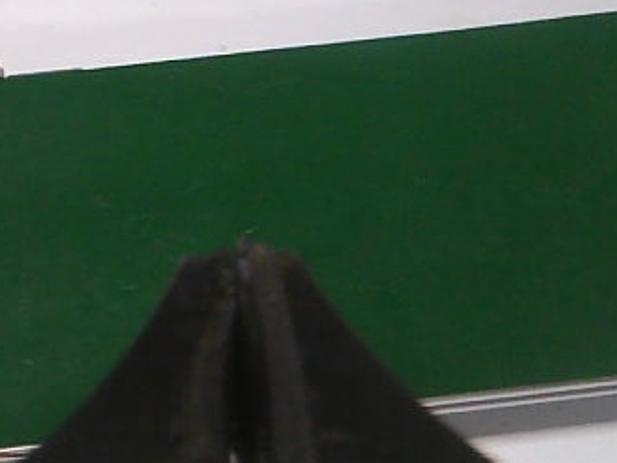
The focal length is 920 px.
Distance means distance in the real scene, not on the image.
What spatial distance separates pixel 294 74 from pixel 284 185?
2.01 inches

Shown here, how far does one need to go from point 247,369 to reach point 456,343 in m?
0.23

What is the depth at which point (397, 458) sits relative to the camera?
0.07m

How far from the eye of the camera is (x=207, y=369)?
0.287 feet

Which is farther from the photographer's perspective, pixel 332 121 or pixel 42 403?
pixel 332 121

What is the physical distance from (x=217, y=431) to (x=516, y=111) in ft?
1.02

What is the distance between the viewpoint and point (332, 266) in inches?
13.47

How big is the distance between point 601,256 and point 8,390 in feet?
0.70

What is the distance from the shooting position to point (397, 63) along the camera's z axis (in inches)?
14.92

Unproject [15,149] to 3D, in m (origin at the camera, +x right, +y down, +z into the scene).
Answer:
(-0.116, -0.032, 0.357)

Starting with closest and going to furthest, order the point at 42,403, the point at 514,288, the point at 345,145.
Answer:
the point at 42,403 < the point at 514,288 < the point at 345,145

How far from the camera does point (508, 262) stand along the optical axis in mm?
345

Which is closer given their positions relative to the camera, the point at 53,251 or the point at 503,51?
the point at 53,251

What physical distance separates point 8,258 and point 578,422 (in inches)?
9.19

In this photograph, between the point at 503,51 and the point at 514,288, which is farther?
the point at 503,51

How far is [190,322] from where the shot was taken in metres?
0.10

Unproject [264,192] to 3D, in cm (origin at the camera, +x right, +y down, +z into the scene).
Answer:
(-1.7, -1.5, 35.4)

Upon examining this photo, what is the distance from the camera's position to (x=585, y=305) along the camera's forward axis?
1.112ft

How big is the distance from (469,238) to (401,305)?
37mm

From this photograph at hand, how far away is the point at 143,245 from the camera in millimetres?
343

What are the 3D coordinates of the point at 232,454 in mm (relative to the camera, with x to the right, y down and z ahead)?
(-8, 23, 103)

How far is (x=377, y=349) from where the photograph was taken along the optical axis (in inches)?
12.96

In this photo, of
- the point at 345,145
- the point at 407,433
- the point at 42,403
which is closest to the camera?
the point at 407,433
